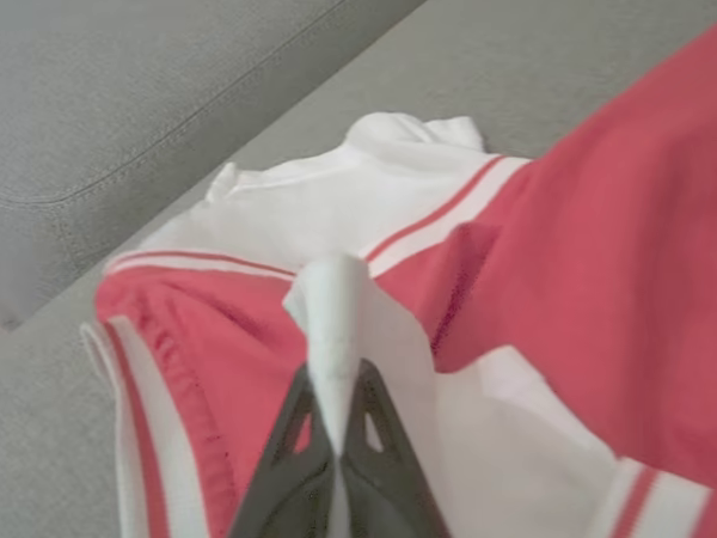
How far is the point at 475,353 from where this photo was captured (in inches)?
6.63

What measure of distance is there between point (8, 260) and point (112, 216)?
11.1cm

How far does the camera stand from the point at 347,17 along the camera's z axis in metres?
0.511

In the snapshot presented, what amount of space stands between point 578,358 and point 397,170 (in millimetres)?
110

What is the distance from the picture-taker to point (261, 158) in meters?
0.310

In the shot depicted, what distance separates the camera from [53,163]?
415 millimetres

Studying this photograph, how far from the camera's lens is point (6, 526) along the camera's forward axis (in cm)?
18.0

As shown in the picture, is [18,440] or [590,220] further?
[18,440]

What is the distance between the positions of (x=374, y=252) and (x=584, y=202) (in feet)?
0.229

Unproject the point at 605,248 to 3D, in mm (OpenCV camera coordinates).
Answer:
(72, -6, 173)

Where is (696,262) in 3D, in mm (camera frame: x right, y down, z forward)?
(99, -2, 173)

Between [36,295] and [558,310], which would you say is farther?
[36,295]

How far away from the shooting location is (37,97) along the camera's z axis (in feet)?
1.505

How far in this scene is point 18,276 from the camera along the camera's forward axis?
447mm

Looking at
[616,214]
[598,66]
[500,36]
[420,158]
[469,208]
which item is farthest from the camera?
[500,36]

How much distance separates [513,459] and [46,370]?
0.626 feet

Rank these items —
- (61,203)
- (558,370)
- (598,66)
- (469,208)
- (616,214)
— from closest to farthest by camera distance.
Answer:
(558,370), (616,214), (469,208), (598,66), (61,203)

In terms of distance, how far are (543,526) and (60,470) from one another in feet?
0.520

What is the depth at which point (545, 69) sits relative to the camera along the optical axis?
282mm

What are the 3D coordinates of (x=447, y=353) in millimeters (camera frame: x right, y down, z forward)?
(26, 25, 171)

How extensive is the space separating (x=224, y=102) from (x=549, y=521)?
0.398 metres

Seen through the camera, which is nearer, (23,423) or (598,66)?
(23,423)

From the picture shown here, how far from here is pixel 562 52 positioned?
0.289 metres
